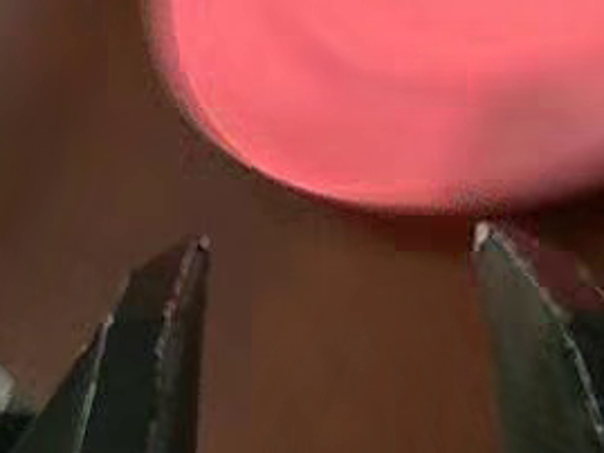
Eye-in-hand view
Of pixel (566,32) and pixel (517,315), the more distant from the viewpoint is pixel (566,32).
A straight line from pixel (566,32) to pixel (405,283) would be 0.06 meters long.
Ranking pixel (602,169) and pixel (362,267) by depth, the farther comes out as pixel (362,267).
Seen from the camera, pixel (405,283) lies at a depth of 0.18 meters.
